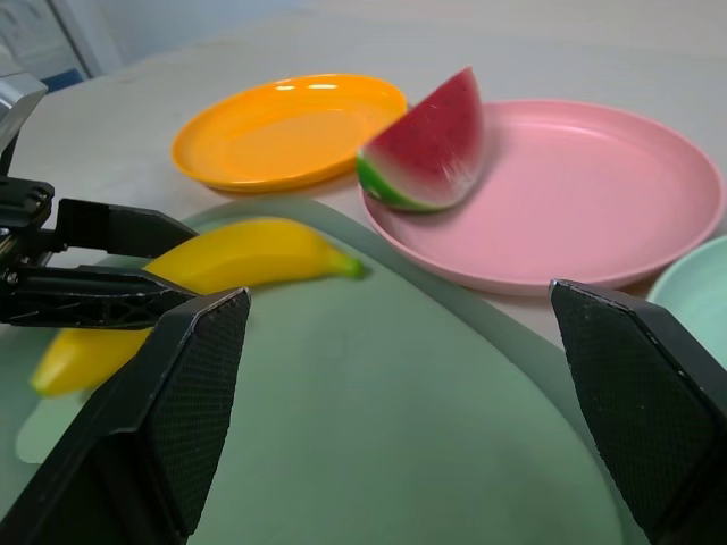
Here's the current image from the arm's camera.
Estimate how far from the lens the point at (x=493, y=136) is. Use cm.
~31.1 cm
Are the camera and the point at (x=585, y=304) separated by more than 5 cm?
Yes
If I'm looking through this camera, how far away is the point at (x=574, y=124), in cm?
~30.5 cm
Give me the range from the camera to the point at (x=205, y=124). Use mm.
~410 mm
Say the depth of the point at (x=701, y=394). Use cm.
~6.0 cm
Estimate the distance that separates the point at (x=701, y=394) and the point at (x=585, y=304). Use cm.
~2.9 cm
